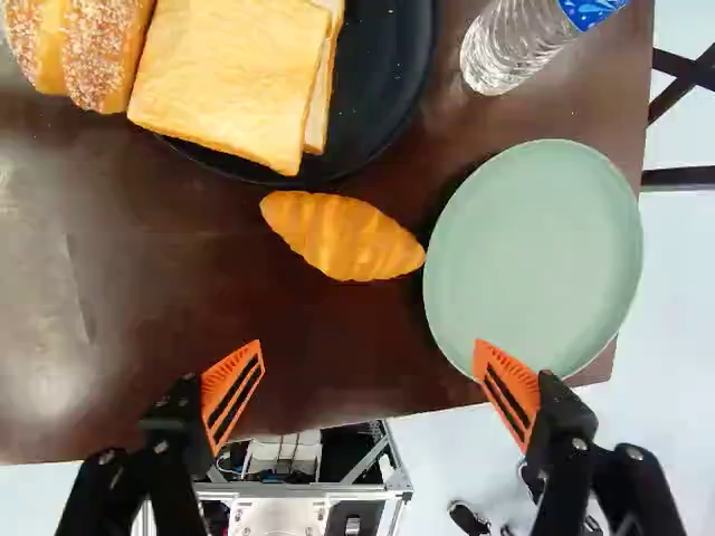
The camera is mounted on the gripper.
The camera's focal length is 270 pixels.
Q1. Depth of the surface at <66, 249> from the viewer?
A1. Maybe 20 centimeters.

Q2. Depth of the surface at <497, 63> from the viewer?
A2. Maybe 20 centimeters.

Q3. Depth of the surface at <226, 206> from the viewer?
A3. Maybe 22 centimeters.

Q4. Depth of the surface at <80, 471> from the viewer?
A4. Maybe 9 centimeters.

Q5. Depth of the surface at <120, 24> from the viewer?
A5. Maybe 14 centimeters.

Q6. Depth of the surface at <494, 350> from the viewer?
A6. Maybe 16 centimeters.

